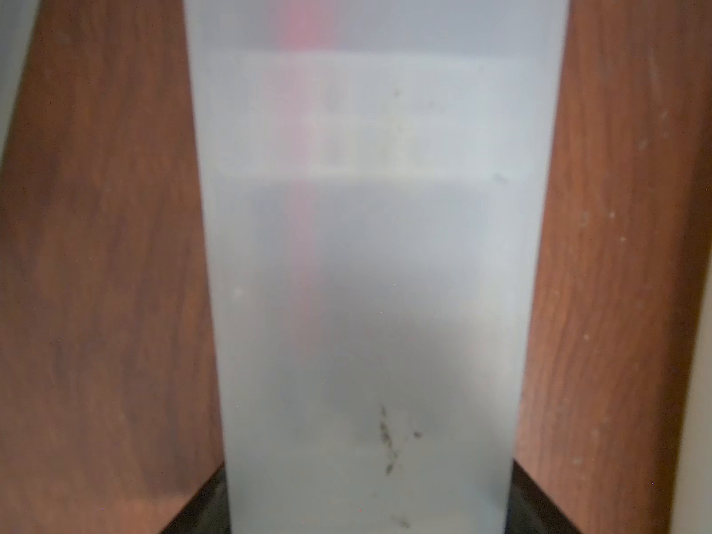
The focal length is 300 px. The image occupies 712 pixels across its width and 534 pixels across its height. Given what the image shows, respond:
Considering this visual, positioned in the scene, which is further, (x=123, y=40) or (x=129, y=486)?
(x=129, y=486)

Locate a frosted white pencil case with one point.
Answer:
(366, 277)

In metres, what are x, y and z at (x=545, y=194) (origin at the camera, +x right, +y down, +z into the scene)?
(0.055, -0.020, 0.085)

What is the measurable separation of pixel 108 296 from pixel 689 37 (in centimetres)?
17.3

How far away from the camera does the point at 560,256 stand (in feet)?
0.288

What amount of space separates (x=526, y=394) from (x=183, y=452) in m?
0.113

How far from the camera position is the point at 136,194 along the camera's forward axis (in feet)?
0.275

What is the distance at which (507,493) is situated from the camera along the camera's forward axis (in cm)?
6.5

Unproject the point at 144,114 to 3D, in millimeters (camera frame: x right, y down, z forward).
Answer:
(-54, -36, 80)

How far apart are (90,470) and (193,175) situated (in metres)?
0.094

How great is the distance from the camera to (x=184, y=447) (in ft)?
0.317

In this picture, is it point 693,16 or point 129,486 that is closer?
point 693,16

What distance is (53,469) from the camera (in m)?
0.097

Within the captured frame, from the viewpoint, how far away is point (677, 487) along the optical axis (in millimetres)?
99

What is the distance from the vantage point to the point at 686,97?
80 millimetres

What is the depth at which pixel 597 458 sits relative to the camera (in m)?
0.099

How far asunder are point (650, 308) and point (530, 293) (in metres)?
0.041
